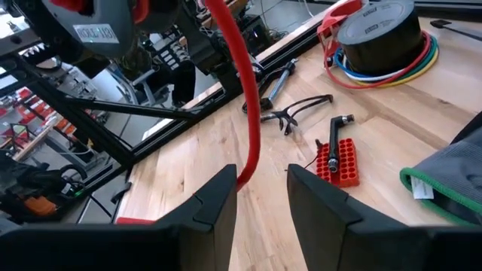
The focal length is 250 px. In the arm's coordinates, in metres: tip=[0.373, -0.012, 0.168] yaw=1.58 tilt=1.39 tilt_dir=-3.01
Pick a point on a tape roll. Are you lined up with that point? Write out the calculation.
Tape roll: at (376, 34)
Spot straight below the gripper: below the image
Offset right in the image ≈ 0.156 m
Offset up in the image ≈ 0.280 m
Image right, in the arm's axes = (cos(yaw), sin(yaw)) = (cos(1.58), sin(1.58)) = (-0.009, 1.000)
Image up, in the arm's axes = (-sin(yaw), cos(yaw)) = (-1.000, -0.009)
Move = offset right × image right + offset up × image up = 0.156 × (-0.009, 1.000) + 0.280 × (-1.000, -0.009) = (-0.281, 0.153) m
New position = tip + move = (0.373, -0.012) + (-0.281, 0.153) = (0.092, 0.141) m
Length of the move = √((-0.281)² + 0.153²) = 0.320 m
Lined up (within 0.02 m)? 0.320 ≥ 0.02, so no
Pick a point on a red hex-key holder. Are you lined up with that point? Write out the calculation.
Red hex-key holder: at (347, 160)
Spot straight below the gripper: below the image
Offset right in the image ≈ 0.039 m
Offset up in the image ≈ 0.143 m
Image right, in the arm's axes = (cos(yaw), sin(yaw)) = (cos(1.58), sin(1.58)) = (-0.009, 1.000)
Image up, in the arm's axes = (-sin(yaw), cos(yaw)) = (-1.000, -0.009)
Move = offset right × image right + offset up × image up = 0.039 × (-0.009, 1.000) + 0.143 × (-1.000, -0.009) = (-0.143, 0.038) m
New position = tip + move = (0.373, -0.012) + (-0.143, 0.038) = (0.230, 0.026) m
Length of the move = √((-0.143)² + 0.038²) = 0.148 m
Lined up (within 0.02 m)? 0.148 ≥ 0.02, so no
